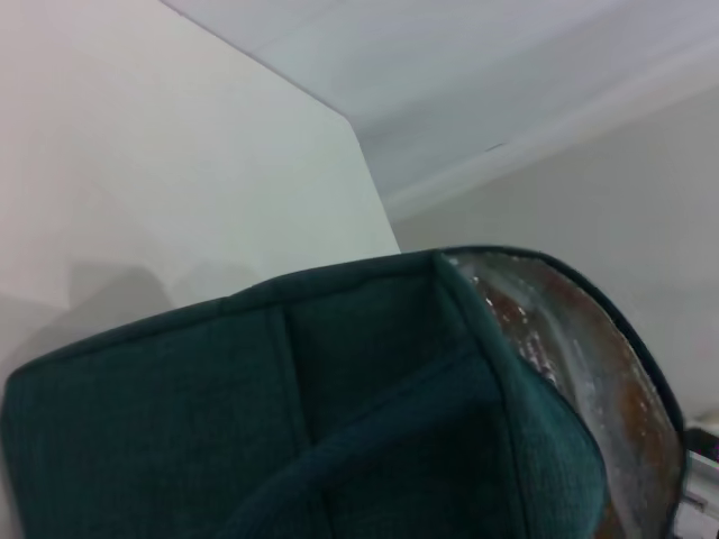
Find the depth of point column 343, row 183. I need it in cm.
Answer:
About 71.3 centimeters.
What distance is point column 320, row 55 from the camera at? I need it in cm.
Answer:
About 64.1 centimeters.
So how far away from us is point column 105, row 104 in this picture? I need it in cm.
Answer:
About 35.3 centimeters.
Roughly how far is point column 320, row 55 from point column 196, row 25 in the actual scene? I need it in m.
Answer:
About 0.159 meters.
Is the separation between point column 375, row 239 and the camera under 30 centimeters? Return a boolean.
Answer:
False
